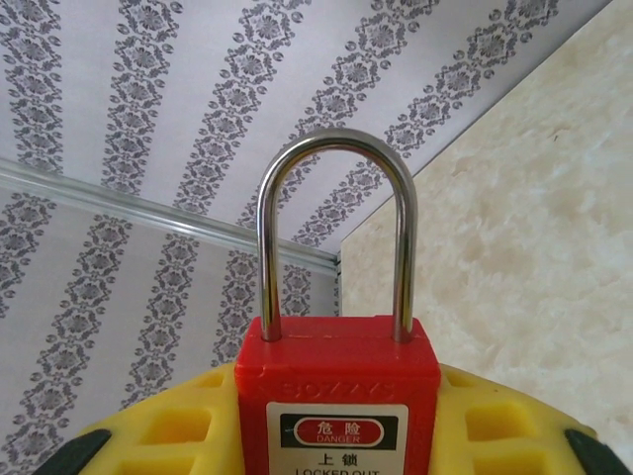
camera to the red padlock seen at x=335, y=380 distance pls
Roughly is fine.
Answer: 8 centimeters
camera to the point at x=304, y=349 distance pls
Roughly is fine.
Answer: 8 centimeters
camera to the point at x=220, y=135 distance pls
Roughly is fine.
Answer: 64 centimeters
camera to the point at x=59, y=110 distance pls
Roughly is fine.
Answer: 60 centimeters
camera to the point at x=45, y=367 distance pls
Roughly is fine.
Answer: 60 centimeters
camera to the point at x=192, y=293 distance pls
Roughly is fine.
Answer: 77 centimeters
